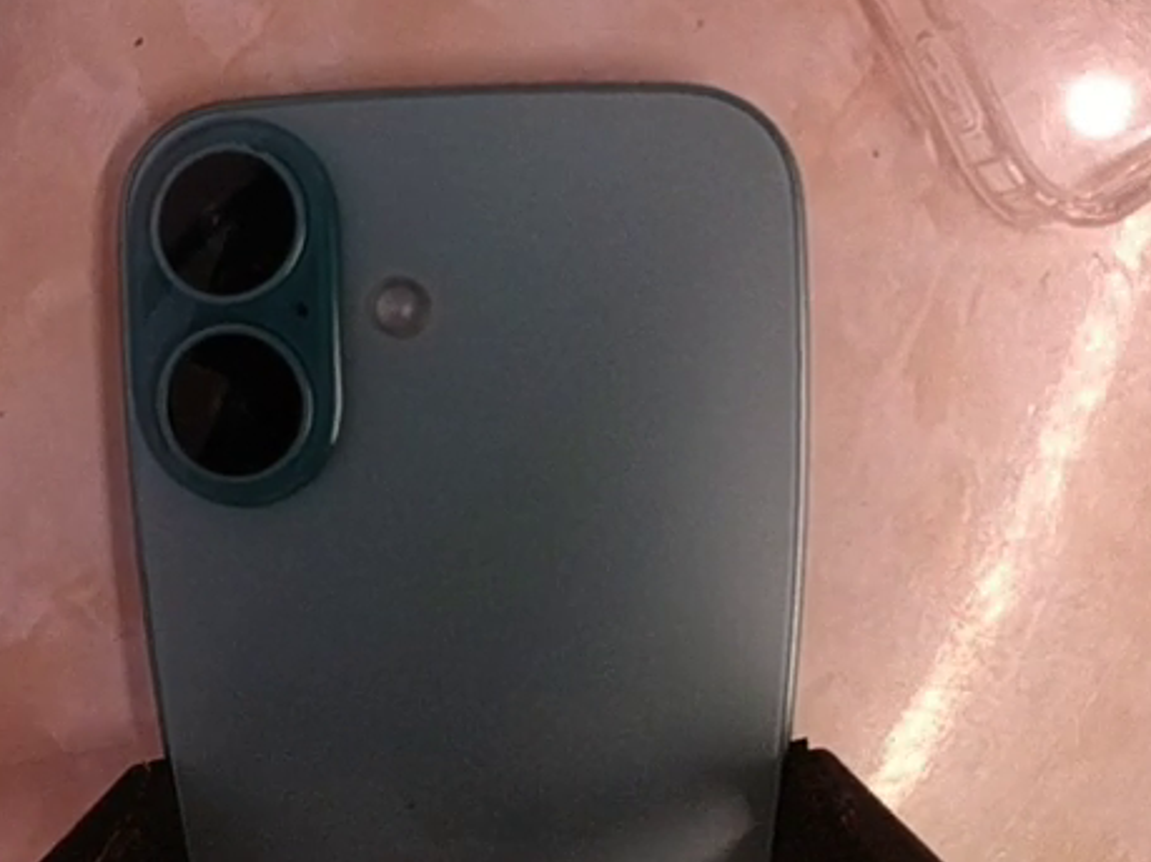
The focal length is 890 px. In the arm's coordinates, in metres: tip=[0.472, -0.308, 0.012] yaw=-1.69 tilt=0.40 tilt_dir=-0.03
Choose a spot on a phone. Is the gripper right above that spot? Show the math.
Phone: pixel (467, 344)
Spot straight below the gripper: (477, 810)
Gap right in the picture ≈ 0.000 m
Gap up in the picture ≈ 0.053 m
Picture right, in the arm's axes = (cos(yaw), sin(yaw)) = (cos(-1.69), sin(-1.69)) = (-0.119, -0.993)
Picture up, in the arm's axes = (-sin(yaw), cos(yaw)) = (0.993, -0.119)
Move = gap right · picture right + gap up · picture up = 0.000 · (-0.119, -0.993) + 0.053 · (0.993, -0.119) = (0.053, -0.006) m
Goal = tip + move = (0.472, -0.308) + (0.053, -0.006) = (0.525, -0.314) m
Distance to move = √(0.053² + (-0.006)²) = 0.053 m
Lined up (within 0.02 m)? 0.053 ≥ 0.02, so no
